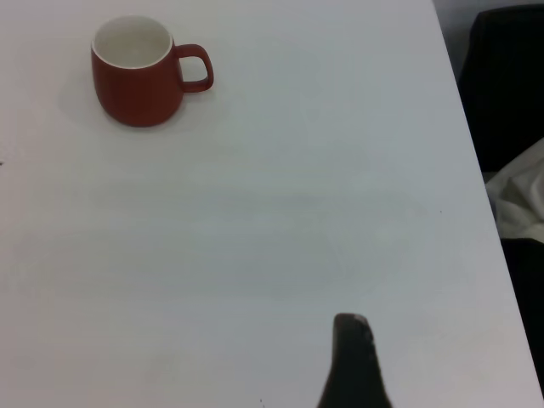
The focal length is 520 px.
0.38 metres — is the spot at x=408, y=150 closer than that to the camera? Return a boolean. false
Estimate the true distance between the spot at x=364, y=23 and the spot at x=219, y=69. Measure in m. about 0.219 metres
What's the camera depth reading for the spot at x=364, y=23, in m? about 0.714 metres
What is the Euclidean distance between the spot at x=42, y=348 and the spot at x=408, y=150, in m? about 0.434 metres
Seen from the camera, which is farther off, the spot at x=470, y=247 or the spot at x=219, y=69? the spot at x=219, y=69
